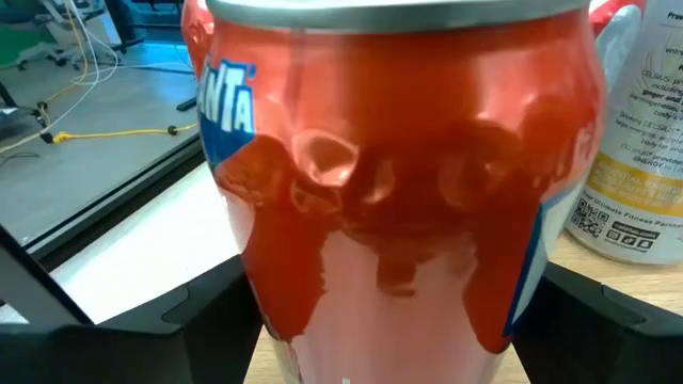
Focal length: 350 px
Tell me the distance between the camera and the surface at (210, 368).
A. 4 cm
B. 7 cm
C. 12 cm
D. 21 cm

B

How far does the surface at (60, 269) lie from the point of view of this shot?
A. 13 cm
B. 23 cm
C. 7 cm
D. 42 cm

B

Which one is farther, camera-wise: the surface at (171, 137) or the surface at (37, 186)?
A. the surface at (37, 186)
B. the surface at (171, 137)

B

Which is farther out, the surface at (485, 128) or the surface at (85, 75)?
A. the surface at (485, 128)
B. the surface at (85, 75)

B

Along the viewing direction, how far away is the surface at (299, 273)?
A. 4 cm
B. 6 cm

B

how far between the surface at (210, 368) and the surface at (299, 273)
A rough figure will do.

3 cm

